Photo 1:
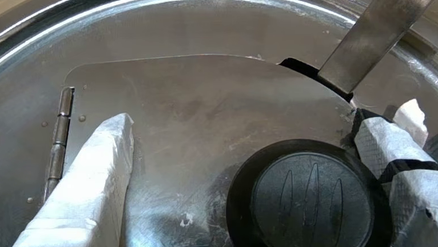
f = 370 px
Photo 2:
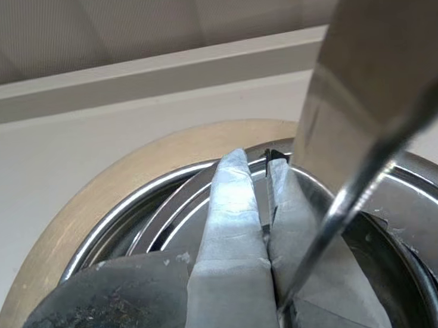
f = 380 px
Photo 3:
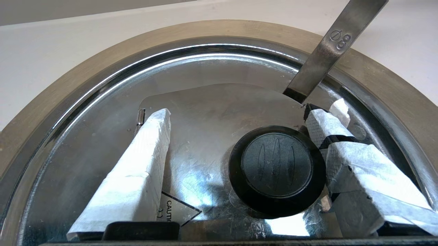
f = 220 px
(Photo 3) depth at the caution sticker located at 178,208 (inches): 4.1
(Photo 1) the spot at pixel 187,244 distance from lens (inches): 4.1
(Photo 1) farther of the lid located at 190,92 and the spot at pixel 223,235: lid located at 190,92
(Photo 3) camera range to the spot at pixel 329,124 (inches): 3.8
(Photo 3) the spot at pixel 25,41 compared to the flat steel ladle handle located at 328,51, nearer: flat steel ladle handle located at 328,51
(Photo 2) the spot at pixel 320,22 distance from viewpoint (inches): 11.1
